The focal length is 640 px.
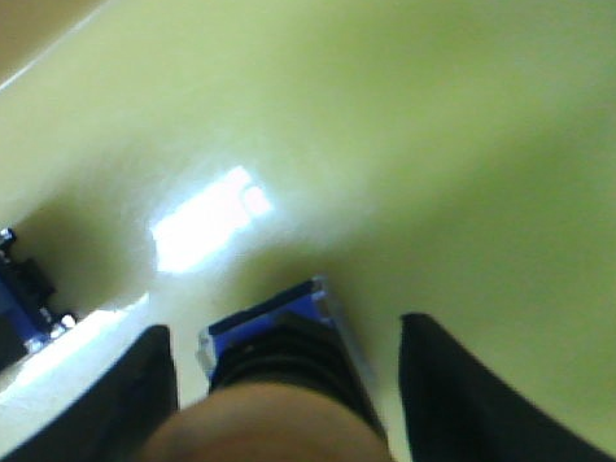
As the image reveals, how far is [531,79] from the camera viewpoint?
148 mm

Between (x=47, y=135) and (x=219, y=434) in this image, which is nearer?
(x=219, y=434)

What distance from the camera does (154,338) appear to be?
105mm

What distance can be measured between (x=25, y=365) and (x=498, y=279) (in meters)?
0.119

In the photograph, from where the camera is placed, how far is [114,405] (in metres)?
0.085

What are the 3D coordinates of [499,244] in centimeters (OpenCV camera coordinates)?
(4.5, 0.3, 15.3)

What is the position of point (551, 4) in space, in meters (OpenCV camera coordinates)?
(0.055, -0.051, 0.146)

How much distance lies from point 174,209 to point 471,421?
0.316 feet

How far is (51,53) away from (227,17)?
0.148 ft

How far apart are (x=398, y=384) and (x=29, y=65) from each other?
118mm

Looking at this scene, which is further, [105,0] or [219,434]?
[105,0]

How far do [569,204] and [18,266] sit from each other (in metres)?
0.130

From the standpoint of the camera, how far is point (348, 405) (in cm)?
11.6

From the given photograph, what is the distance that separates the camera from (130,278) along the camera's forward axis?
0.523 feet

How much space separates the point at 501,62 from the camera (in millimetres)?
148

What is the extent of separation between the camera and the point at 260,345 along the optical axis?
12.6 centimetres

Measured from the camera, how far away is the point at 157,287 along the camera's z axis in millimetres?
159

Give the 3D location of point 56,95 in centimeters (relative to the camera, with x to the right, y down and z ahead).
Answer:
(-6.2, -3.4, 15.5)

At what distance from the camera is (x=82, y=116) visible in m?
0.156

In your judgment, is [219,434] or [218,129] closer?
[219,434]

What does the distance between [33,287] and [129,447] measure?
86mm
